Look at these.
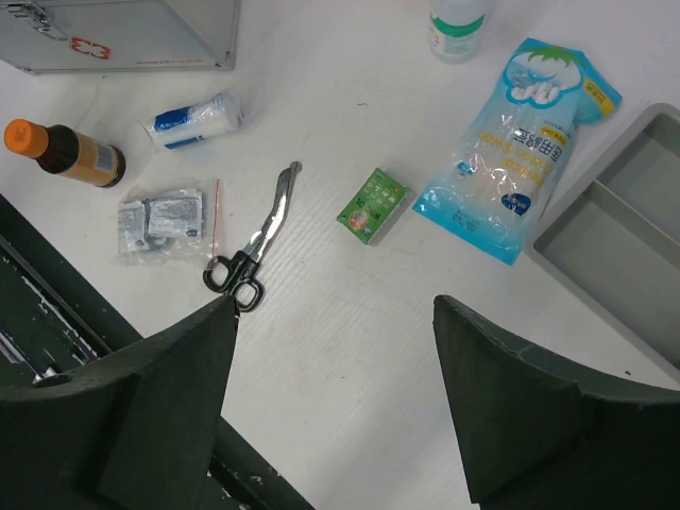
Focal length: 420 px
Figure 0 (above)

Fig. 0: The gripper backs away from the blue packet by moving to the left.
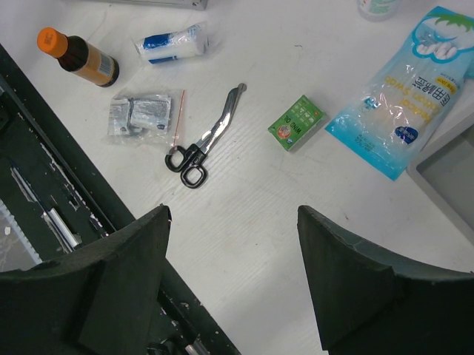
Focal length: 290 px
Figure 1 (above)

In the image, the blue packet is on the right.
